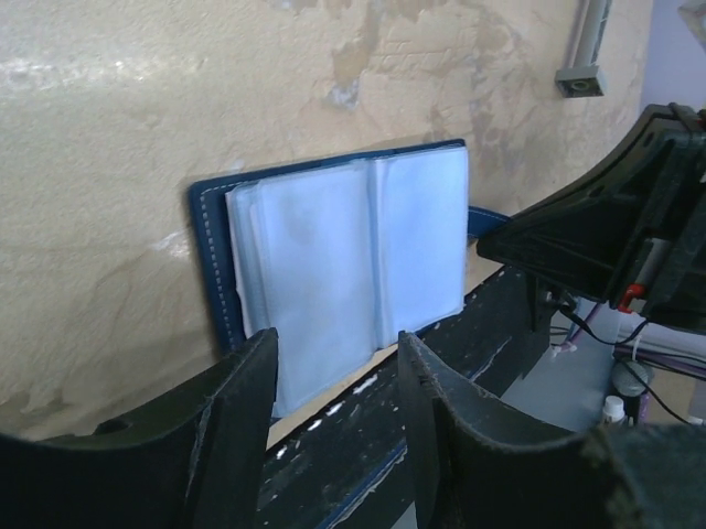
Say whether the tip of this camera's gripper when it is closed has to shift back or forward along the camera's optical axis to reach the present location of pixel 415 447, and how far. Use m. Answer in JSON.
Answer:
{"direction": "back", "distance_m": 0.044}

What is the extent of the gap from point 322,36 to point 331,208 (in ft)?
0.222

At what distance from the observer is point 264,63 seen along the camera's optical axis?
0.153 m

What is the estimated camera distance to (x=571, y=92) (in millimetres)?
360

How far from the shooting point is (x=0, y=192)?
106mm

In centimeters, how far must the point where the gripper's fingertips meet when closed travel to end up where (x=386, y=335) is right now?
7.3

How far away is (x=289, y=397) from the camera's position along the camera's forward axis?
177mm

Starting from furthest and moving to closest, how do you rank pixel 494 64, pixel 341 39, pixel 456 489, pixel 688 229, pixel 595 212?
1. pixel 494 64
2. pixel 595 212
3. pixel 688 229
4. pixel 341 39
5. pixel 456 489

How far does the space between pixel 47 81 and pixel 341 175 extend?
100 millimetres

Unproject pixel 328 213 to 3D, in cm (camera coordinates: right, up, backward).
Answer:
(-1.3, 2.2, -17.5)

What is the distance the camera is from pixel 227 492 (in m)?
0.087

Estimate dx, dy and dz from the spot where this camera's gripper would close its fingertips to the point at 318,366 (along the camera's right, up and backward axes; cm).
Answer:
(-1.0, -1.8, -3.8)

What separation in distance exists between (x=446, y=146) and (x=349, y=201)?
9.0cm

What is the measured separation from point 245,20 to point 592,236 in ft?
0.677

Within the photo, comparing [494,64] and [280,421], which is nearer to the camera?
[280,421]

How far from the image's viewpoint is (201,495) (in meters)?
0.072

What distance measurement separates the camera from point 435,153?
21.1 centimetres

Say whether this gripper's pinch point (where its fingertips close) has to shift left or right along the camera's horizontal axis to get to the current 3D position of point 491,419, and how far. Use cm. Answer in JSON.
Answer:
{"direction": "right", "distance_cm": 3.1}

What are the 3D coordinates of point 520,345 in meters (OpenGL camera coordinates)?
(0.140, -0.068, -0.376)

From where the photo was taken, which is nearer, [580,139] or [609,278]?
[609,278]

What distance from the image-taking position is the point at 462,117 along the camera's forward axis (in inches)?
10.03

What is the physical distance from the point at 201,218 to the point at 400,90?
0.400ft

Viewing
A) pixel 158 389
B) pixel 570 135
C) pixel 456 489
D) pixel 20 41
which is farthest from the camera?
pixel 570 135

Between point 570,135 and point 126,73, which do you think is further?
point 570,135

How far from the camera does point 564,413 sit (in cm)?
53.4

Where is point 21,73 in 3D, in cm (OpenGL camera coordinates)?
(-8.3, 4.8, -10.5)

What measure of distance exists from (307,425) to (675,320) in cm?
20.9
